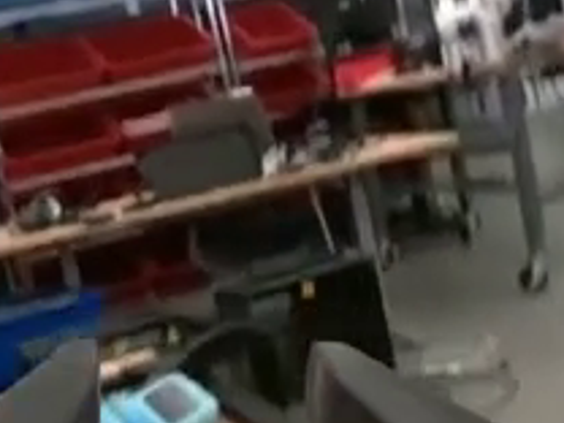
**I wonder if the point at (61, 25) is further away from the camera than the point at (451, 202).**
no

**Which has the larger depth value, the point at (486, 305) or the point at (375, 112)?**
the point at (375, 112)

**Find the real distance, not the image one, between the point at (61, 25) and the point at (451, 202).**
7.7 ft

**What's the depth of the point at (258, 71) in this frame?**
15.5 ft

